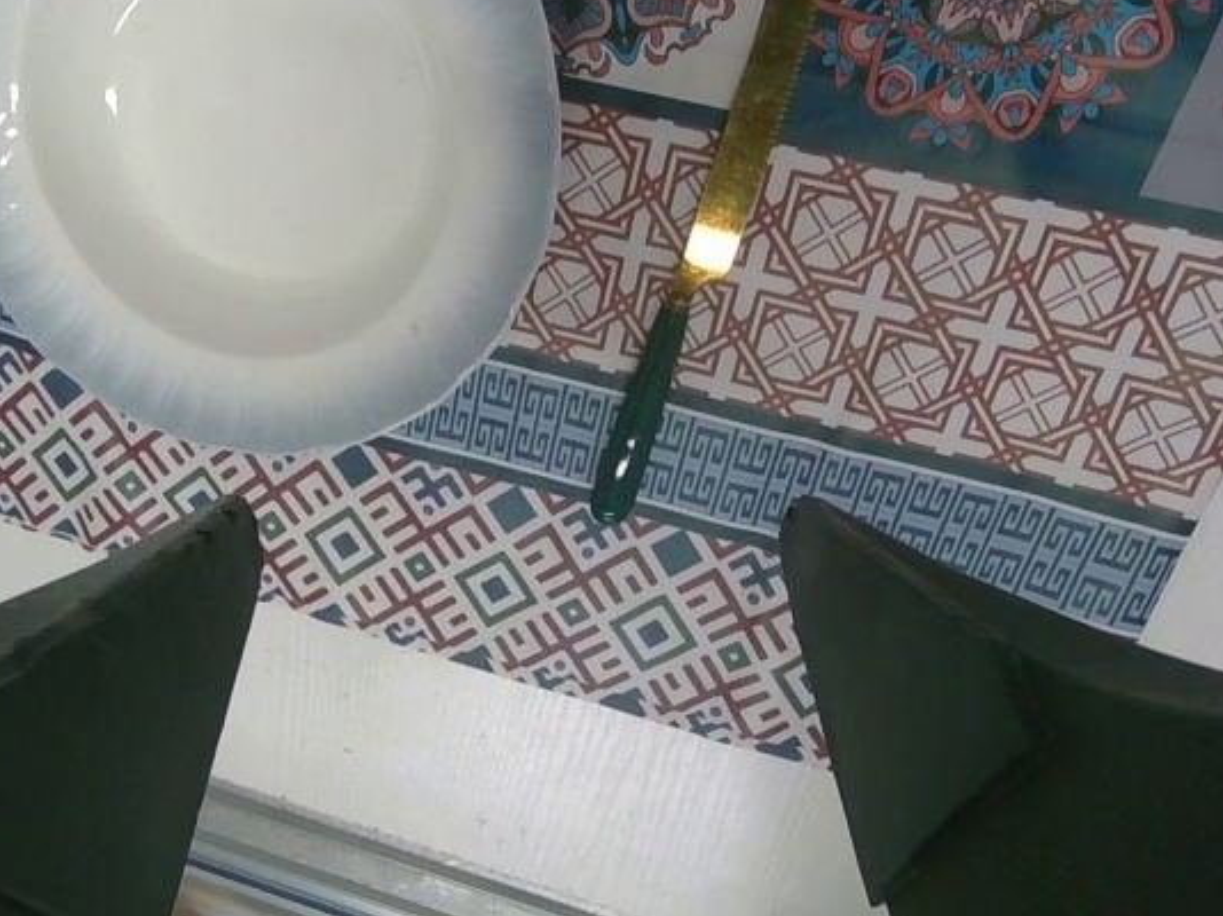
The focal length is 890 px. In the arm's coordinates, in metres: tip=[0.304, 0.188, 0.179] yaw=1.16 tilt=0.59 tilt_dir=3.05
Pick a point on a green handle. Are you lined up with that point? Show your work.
Green handle: at (635, 427)
Going straight down, the gripper lands at: (622, 314)
Gap right in the picture ≈ 0.006 m
Gap up in the picture ≈ -0.038 m
Picture right, in the arm's axes = (cos(yaw), sin(yaw)) = (cos(1.16), sin(1.16)) = (0.399, 0.917)
Picture up, in the arm's axes = (-sin(yaw), cos(yaw)) = (-0.917, 0.399)
Move = gap right · picture right + gap up · picture up = 0.006 · (0.399, 0.917) + (-0.038) · (-0.917, 0.399) = (0.037, -0.010) m
New position = tip + move = (0.304, 0.188) + (0.037, -0.010) = (0.341, 0.178) m
Length of the move = √(0.037² + (-0.010)²) = 0.038 m
Lined up (within 0.02 m)? 0.038 ≥ 0.02, so no
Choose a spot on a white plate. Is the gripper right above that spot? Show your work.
White plate: at (239, 92)
Going straight down, the gripper lands at: (622, 314)
Gap right in the picture ≈ -0.128 m
Gap up in the picture ≈ 0.070 m
Picture right, in the arm's axes = (cos(yaw), sin(yaw)) = (cos(1.16), sin(1.16)) = (0.399, 0.917)
Picture up, in the arm's axes = (-sin(yaw), cos(yaw)) = (-0.917, 0.399)
Move = gap right · picture right + gap up · picture up = -0.128 · (0.399, 0.917) + 0.070 · (-0.917, 0.399) = (-0.115, -0.089) m
New position = tip + move = (0.304, 0.188) + (-0.115, -0.089) = (0.189, 0.099) m
Length of the move = √((-0.115)² + (-0.089)²) = 0.145 m
Lined up (within 0.02 m)? 0.145 ≥ 0.02, so no
